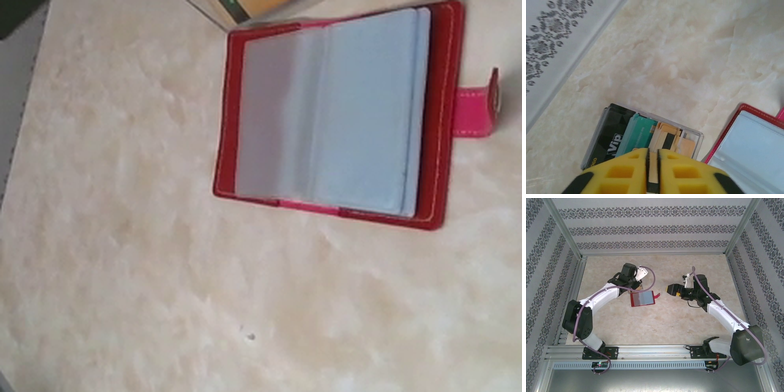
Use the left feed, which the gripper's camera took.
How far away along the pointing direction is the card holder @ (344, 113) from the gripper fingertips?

around 21.2 cm

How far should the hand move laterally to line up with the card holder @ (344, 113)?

5.3 cm to the right

